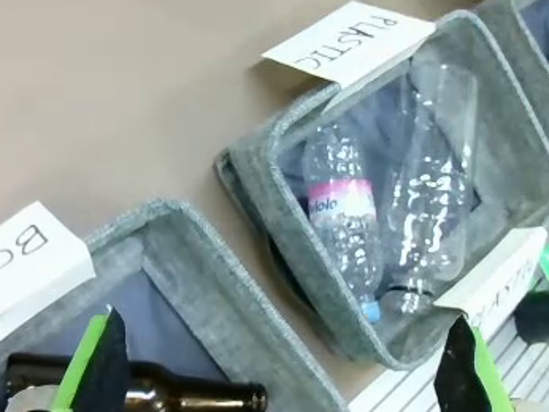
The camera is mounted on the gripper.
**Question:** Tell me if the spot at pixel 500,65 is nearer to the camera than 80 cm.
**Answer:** Yes

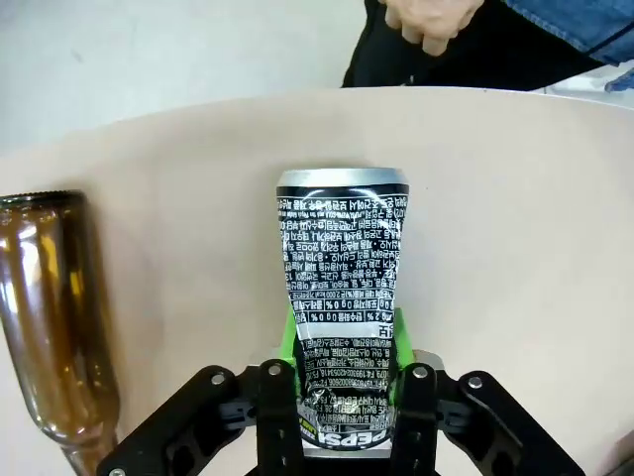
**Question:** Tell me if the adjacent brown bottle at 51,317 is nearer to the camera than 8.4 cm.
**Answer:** No

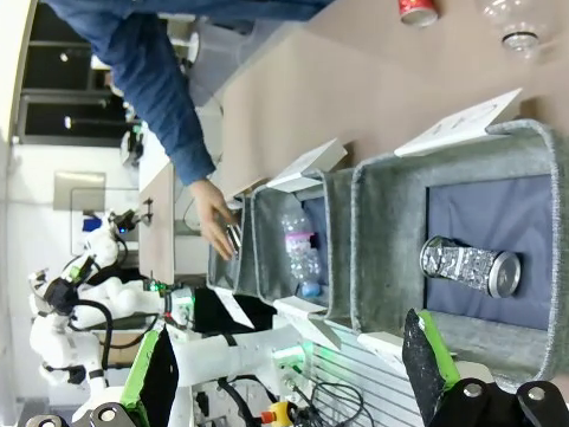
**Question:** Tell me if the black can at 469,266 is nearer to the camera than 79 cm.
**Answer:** Yes

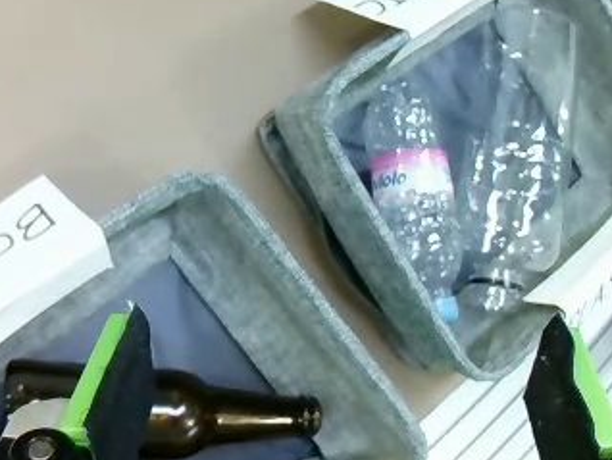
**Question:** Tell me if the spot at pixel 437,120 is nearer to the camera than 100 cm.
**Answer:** Yes

